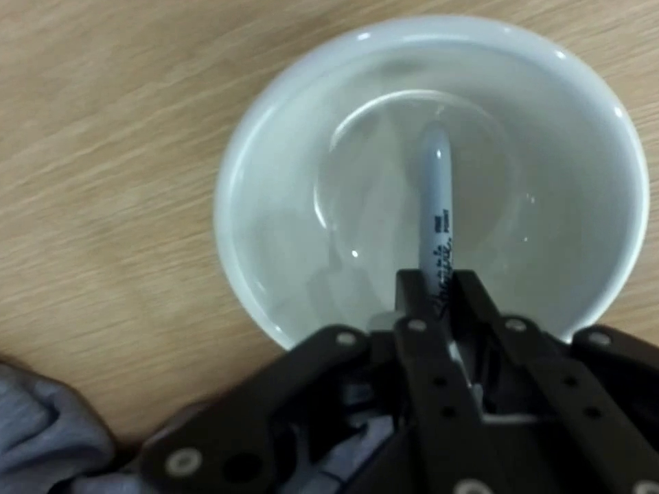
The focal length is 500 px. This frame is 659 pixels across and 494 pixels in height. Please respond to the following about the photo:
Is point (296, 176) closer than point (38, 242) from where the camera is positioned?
Yes

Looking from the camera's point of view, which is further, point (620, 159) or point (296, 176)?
point (296, 176)

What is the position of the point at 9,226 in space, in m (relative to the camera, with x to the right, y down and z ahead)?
(-0.150, -0.010, 0.242)

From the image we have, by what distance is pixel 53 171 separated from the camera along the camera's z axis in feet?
0.739

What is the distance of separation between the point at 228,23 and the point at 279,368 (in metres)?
0.136

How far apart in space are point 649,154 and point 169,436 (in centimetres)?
20.1

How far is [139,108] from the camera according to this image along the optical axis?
0.679 ft

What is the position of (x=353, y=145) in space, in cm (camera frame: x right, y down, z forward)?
(0.9, -4.0, 19.8)

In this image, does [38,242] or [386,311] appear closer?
[386,311]

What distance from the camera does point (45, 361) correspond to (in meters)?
0.287

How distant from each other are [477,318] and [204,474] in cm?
8.3

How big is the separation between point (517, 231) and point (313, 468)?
0.139 metres

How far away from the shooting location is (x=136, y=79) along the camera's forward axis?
0.660 feet

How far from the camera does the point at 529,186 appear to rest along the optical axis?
7.82 inches

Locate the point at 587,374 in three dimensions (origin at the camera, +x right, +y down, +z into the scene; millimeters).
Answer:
(51, 25, 99)

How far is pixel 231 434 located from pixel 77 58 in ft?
0.565

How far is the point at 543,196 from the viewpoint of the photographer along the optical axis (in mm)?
195

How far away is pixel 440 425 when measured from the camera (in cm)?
8.4

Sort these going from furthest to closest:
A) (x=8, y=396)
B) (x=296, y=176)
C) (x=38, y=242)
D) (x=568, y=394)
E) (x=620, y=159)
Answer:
(x=8, y=396), (x=38, y=242), (x=296, y=176), (x=620, y=159), (x=568, y=394)

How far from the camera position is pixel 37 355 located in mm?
285

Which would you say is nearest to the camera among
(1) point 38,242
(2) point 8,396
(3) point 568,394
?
(3) point 568,394

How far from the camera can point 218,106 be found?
0.668 ft

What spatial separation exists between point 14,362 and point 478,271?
0.845 ft
